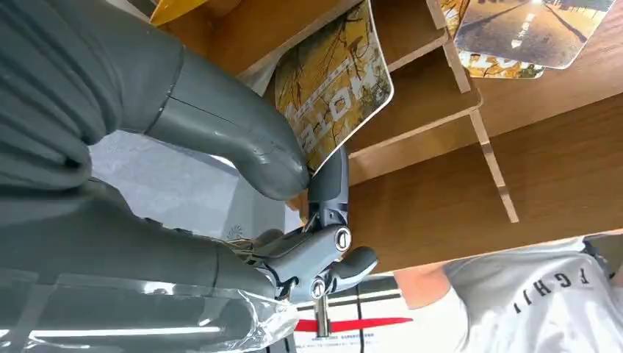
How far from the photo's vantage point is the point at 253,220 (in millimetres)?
1316

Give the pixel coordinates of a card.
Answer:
[333,92]
